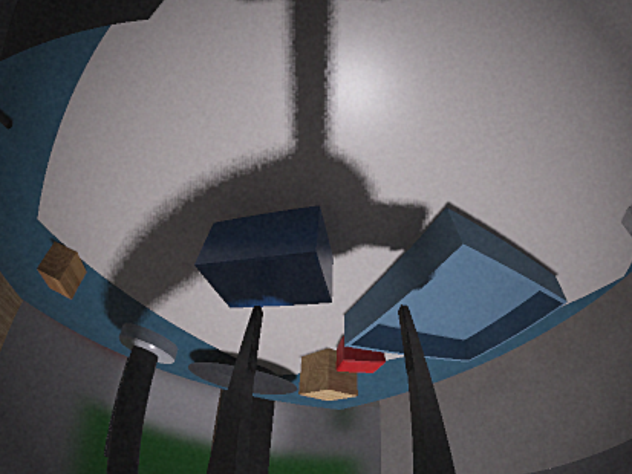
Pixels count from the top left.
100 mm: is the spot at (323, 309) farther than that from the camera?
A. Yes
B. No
A. Yes
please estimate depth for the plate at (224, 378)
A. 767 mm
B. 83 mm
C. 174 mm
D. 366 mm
D. 366 mm
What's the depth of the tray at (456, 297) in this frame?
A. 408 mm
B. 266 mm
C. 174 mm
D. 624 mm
C. 174 mm
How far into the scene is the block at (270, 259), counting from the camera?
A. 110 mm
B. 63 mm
A. 110 mm
